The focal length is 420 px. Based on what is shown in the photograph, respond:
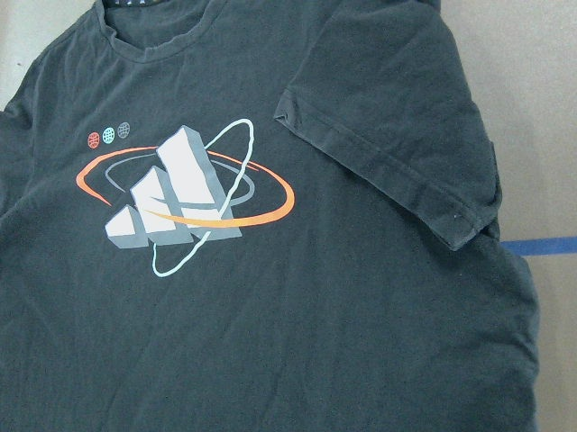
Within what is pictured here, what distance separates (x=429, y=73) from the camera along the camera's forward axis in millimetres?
285

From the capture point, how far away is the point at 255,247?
347 millimetres

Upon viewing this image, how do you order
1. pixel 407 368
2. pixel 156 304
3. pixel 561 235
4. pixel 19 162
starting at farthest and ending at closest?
pixel 19 162 > pixel 156 304 > pixel 407 368 > pixel 561 235

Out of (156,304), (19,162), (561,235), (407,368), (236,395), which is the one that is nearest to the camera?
(561,235)

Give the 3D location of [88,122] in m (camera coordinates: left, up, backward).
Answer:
(0.223, 0.102, -0.464)

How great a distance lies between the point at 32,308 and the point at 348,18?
443mm

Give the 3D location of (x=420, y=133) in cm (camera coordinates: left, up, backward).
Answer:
(-8.8, 5.5, -28.0)

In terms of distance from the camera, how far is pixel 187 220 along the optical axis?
1.262 feet

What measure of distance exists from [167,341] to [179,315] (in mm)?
27

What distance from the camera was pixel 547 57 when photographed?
0.269m

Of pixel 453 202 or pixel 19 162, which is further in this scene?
pixel 19 162

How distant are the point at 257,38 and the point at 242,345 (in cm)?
26.8

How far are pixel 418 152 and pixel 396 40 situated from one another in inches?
3.49

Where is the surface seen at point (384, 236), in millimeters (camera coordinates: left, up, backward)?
(-68, -16, -299)

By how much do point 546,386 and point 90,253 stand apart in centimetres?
41.2

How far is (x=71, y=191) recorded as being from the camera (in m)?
0.461

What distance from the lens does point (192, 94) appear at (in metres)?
0.401

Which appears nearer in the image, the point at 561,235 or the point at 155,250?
the point at 561,235

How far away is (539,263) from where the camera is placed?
0.256 metres

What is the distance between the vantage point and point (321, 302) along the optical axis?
0.312 meters

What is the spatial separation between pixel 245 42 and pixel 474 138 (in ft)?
0.736

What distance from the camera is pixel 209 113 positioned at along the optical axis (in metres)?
0.389

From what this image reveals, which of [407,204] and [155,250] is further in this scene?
[155,250]
